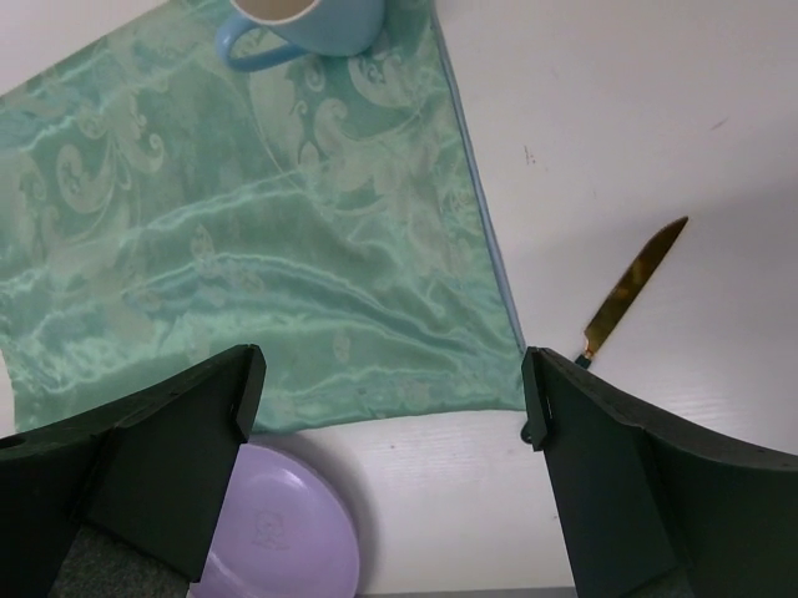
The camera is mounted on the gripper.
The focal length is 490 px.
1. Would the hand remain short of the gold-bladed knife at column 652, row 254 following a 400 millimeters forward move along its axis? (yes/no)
no
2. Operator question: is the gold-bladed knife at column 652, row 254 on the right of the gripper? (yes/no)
yes
